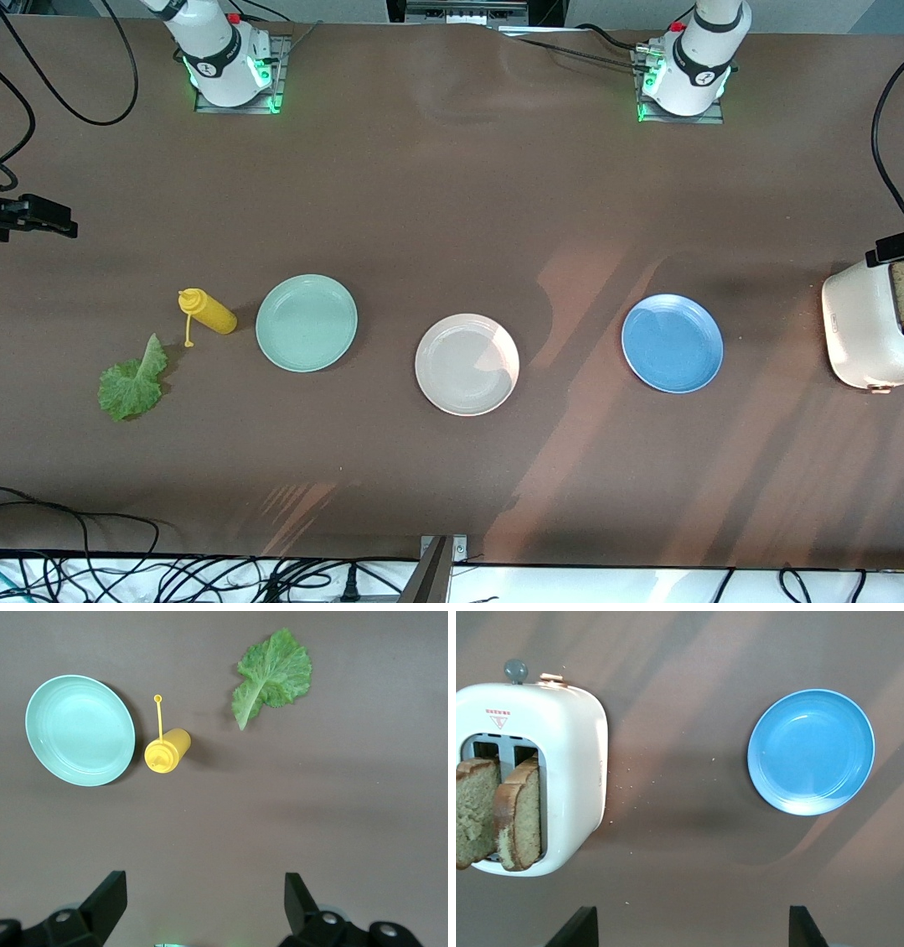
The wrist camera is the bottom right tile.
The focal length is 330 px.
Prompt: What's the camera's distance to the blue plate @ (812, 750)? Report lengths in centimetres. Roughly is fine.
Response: about 52 cm

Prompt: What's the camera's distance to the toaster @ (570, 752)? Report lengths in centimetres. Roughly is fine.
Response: about 36 cm

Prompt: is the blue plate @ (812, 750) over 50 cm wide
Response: no

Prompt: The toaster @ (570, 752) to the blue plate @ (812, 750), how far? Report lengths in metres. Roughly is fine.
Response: about 0.36 m

